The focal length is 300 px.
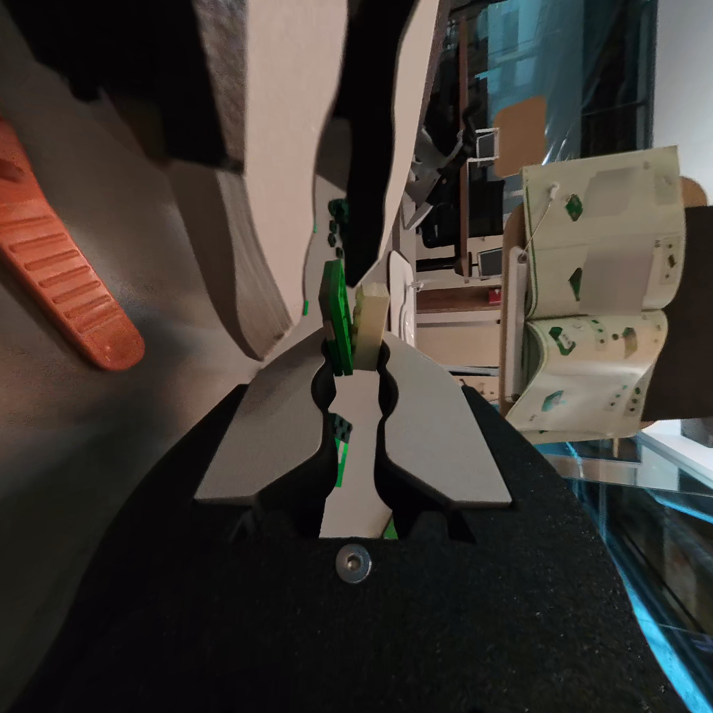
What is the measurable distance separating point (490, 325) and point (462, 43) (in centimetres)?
262.8

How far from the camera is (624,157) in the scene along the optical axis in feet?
1.175

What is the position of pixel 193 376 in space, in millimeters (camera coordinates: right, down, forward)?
(-68, 8, 126)

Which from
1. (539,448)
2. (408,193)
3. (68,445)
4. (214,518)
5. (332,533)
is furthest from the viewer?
(539,448)

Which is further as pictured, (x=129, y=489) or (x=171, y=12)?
(x=129, y=489)

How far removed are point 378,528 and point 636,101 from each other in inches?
188.62

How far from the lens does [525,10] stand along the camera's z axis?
339.1 cm

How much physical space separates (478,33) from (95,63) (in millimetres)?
5436

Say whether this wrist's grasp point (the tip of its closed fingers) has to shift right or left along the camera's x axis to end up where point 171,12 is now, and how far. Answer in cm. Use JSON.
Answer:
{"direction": "left", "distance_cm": 2.2}

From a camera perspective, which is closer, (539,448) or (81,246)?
(81,246)

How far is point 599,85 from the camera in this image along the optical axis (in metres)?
3.171

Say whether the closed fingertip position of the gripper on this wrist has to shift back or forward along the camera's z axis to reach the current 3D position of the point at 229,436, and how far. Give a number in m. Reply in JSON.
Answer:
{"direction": "back", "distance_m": 0.067}

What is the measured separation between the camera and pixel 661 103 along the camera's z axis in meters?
2.891

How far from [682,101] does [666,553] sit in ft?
15.960

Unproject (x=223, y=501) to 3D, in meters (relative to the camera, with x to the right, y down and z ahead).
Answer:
(-0.028, 0.030, 0.062)

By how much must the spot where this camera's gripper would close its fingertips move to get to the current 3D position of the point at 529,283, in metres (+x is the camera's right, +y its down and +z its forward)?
(0.219, -0.083, 0.235)

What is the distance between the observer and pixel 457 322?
3706 mm

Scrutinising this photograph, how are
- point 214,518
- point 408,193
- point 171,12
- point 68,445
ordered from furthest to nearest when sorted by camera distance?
1. point 408,193
2. point 68,445
3. point 214,518
4. point 171,12

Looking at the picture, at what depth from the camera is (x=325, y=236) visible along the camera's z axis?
0.778 ft

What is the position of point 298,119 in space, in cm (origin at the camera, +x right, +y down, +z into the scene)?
(-1.1, -4.3, 5.5)

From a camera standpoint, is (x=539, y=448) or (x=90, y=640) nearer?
(x=90, y=640)

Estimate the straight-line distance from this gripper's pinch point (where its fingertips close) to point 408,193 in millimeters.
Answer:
426

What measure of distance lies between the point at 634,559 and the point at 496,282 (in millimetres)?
4283

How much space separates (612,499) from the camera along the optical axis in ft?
13.963

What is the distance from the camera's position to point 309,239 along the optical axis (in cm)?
7.3

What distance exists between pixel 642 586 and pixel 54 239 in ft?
19.301

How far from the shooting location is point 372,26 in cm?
7.8
